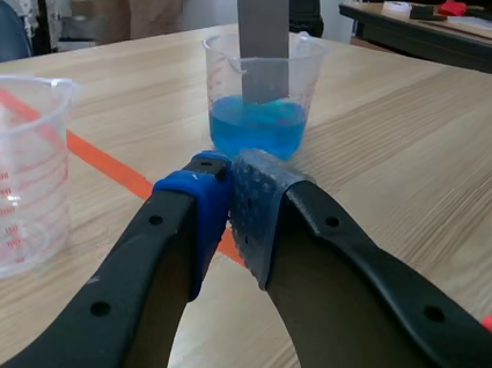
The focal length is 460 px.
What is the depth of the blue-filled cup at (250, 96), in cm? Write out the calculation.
Physical size ≈ 7.8 cm
Edges: (208, 96), (311, 96)
Size in pixels = 311 − 208 = 103 px
Depth = focal length × physical size ÷ size in pixels = 460 × 7.8 ÷ 103 = 34.8 cm
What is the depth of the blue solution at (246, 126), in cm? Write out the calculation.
Physical size ≈ 7.3 cm
Edges: (210, 125), (304, 129)
Size in pixels = √((304 − 210)² + (129 − 125)²) = 94 px
Depth = focal length × physical size ÷ size in pixels = 460 × 7.3 ÷ 94 = 35.7 cm
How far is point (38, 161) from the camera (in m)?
0.21
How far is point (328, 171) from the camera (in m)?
0.35
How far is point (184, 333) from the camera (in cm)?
20.8
